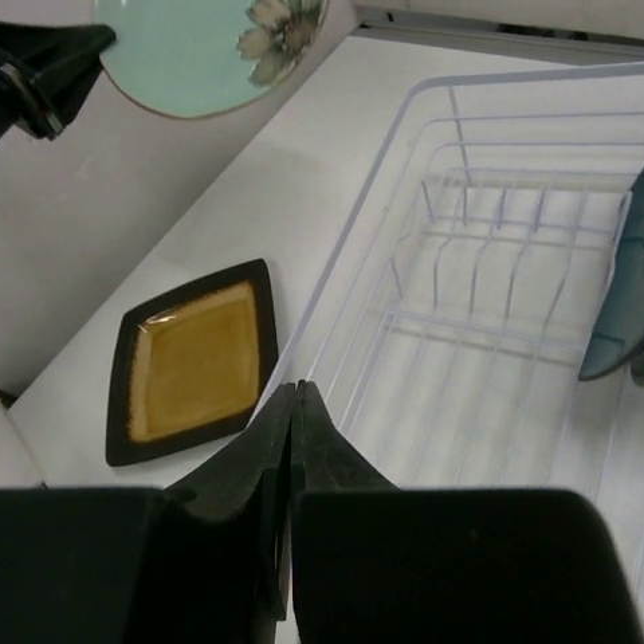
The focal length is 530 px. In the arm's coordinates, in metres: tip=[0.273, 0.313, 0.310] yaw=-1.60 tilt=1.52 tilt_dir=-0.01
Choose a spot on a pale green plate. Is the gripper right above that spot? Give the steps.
Pale green plate: pixel (189, 59)
Going straight down, the gripper lands at: (477, 581)
Gap right in the image ≈ -0.115 m
Gap up in the image ≈ 0.345 m
Image right, in the arm's axes = (cos(yaw), sin(yaw)) = (cos(-1.60), sin(-1.60)) = (-0.029, -1.000)
Image up, in the arm's axes = (-sin(yaw), cos(yaw)) = (1.000, -0.029)
Move = gap right · image right + gap up · image up = -0.115 · (-0.029, -1.000) + 0.345 · (1.000, -0.029) = (0.348, 0.105) m
New position = tip + move = (0.273, 0.313) + (0.348, 0.105) = (0.621, 0.418) m
Distance to move = √(0.348² + 0.105²) = 0.363 m
Lined up (within 0.02 m)? 0.363 ≥ 0.02, so no
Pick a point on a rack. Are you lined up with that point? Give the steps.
Rack: pixel (452, 311)
Going straight down, the gripper lands at: (477, 581)
Gap right in the image ≈ 0.021 m (as if seen from straight overhead; perspective puts the point's pixel left of the landing spot)
Gap up in the image ≈ 0.215 m
Image right, in the arm's axes = (cos(yaw), sin(yaw)) = (cos(-1.60), sin(-1.60)) = (-0.029, -1.000)
Image up, in the arm's axes = (-sin(yaw), cos(yaw)) = (1.000, -0.029)
Move = gap right · image right + gap up · image up = 0.021 · (-0.029, -1.000) + 0.215 · (1.000, -0.029) = (0.214, -0.027) m
New position = tip + move = (0.273, 0.313) + (0.214, -0.027) = (0.487, 0.286) m
Distance to move = √(0.214² + (-0.027)²) = 0.216 m
Lined up (within 0.02 m)? 0.216 ≥ 0.02, so no
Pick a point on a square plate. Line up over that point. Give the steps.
Square plate: pixel (196, 354)
Going straight down, the gripper lands at: (477, 581)
Gap right in the image ≈ -0.244 m
Gap up in the image ≈ 0.236 m
Image right, in the arm's axes = (cos(yaw), sin(yaw)) = (cos(-1.60), sin(-1.60)) = (-0.029, -1.000)
Image up, in the arm's axes = (-sin(yaw), cos(yaw)) = (1.000, -0.029)
Move = gap right · image right + gap up · image up = -0.244 · (-0.029, -1.000) + 0.236 · (1.000, -0.029) = (0.243, 0.237) m
New position = tip + move = (0.273, 0.313) + (0.243, 0.237) = (0.516, 0.550) m
Distance to move = √(0.243² + 0.237²) = 0.339 m
Already lined up (within 0.02 m)? 0.339 ≥ 0.02, so no
